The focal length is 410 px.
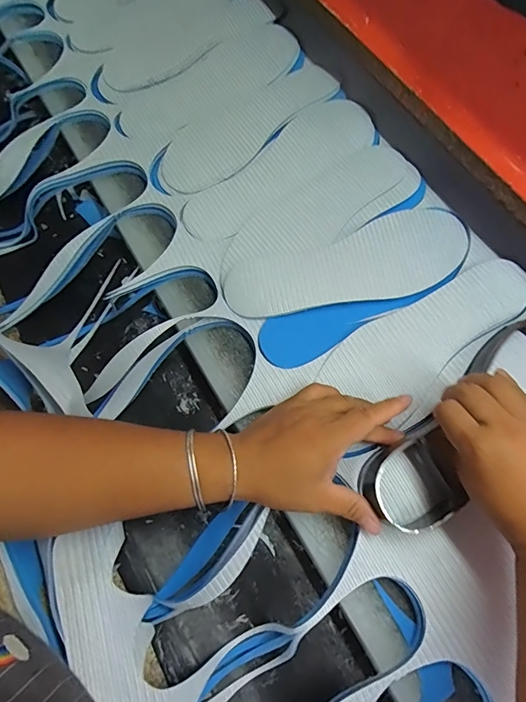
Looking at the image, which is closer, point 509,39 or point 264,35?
point 509,39

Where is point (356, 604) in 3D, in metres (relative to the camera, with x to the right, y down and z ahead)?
(0.076, 0.206, 0.336)

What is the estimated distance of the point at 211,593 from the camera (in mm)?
322

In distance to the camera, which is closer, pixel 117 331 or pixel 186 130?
pixel 117 331

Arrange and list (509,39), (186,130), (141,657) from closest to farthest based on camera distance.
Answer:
(141,657), (509,39), (186,130)

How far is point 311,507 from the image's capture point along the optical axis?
32.5 centimetres

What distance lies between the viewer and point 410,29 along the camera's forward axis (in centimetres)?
41.3

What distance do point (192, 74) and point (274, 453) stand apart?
49.2cm

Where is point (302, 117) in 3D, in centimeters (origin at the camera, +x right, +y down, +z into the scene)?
(4.9, -28.5, 50.5)

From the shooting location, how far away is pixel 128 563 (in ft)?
1.168

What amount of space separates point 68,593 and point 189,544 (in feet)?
0.341

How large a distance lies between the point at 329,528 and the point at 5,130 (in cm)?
60.4

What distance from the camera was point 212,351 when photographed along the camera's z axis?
0.415 metres

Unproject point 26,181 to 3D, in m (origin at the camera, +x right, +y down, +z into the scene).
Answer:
(-0.276, -0.198, 0.483)

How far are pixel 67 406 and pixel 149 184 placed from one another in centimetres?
26.8

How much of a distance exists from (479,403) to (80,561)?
324 millimetres

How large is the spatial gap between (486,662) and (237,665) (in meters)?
0.192

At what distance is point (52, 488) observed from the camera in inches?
11.23

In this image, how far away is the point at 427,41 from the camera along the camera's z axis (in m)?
0.401

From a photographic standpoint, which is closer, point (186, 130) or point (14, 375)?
point (14, 375)

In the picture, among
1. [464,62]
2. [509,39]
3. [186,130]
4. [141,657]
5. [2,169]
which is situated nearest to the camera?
[141,657]

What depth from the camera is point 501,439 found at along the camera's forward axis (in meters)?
0.279

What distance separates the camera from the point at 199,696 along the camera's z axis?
1.031 feet
